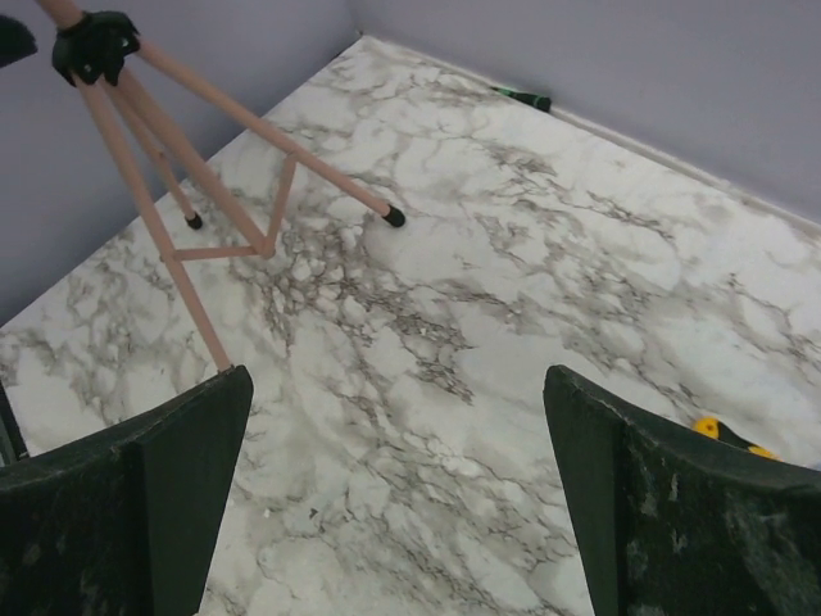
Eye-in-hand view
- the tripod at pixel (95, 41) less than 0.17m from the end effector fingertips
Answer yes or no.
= no
